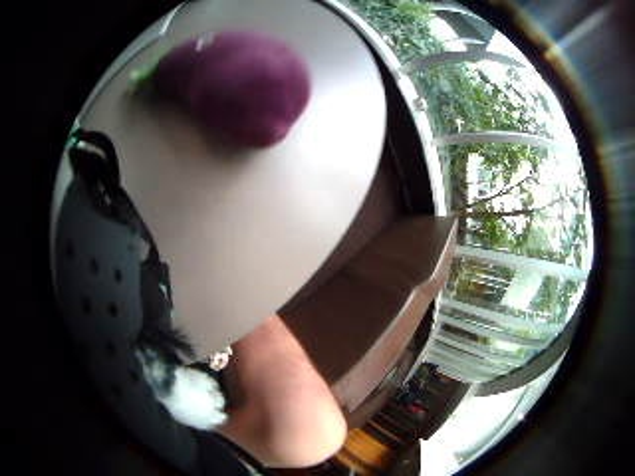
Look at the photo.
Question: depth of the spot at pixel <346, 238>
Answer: Roughly 90.6cm.

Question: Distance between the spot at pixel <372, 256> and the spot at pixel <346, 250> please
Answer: Roughly 15.9cm.

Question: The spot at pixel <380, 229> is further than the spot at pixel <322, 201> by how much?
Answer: Roughly 84.3cm.

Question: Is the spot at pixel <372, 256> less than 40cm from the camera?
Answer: No.

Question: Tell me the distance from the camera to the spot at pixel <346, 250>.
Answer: Roughly 90.4cm.

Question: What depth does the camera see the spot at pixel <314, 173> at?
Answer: Roughly 18.2cm.

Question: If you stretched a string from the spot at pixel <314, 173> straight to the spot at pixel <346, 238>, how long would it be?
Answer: Roughly 75.2cm.

